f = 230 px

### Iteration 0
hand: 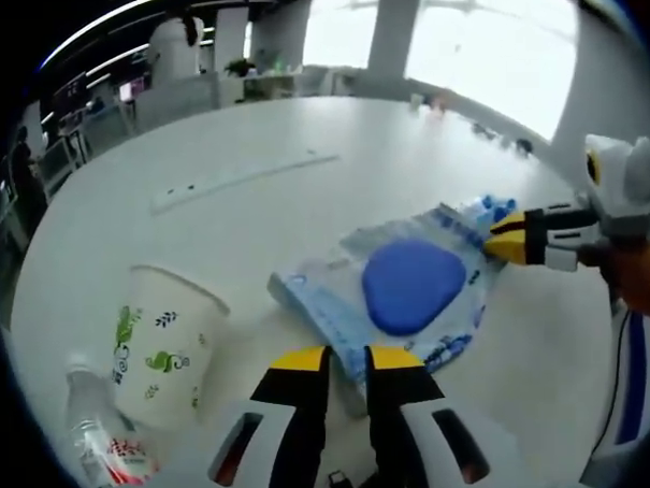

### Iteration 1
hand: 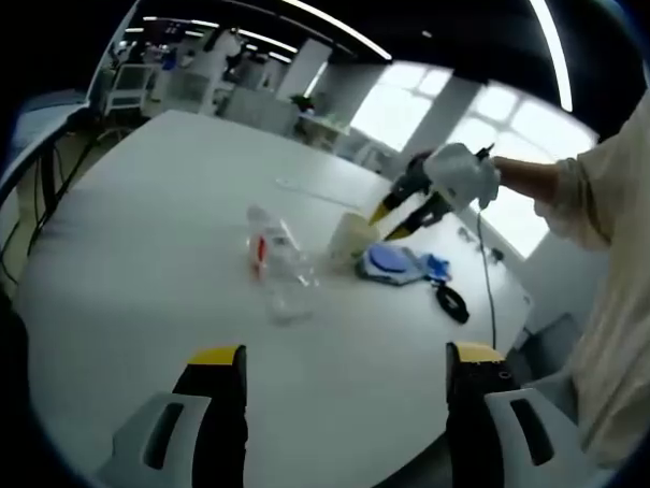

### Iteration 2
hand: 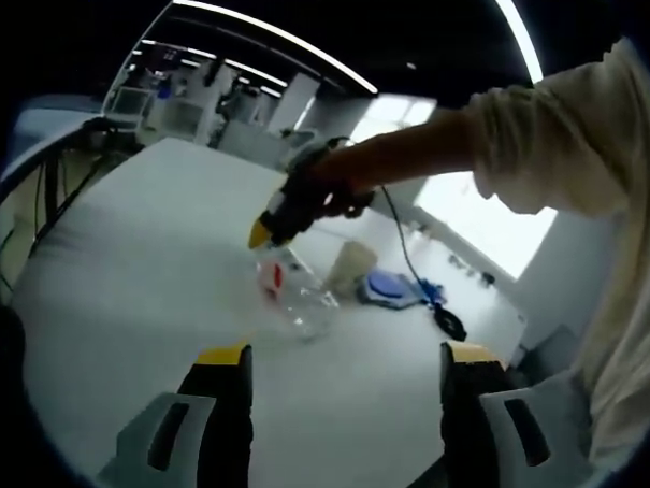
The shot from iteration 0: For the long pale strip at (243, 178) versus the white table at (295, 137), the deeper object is the white table.
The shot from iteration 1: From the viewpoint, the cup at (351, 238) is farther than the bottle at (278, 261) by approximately 75 mm.
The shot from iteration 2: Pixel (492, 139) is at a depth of 164 mm.
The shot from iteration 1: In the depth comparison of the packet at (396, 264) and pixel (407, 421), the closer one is pixel (407, 421).
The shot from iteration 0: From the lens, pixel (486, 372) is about 125 mm away.
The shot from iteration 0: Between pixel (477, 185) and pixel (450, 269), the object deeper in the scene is pixel (477, 185).
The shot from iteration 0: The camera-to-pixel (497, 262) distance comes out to 198 mm.
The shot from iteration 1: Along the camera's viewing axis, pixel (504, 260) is 1834 mm out.
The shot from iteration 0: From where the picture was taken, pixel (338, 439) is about 99 mm away.
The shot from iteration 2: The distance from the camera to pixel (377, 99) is 3943 mm.
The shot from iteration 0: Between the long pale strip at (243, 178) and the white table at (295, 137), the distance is 185 mm.
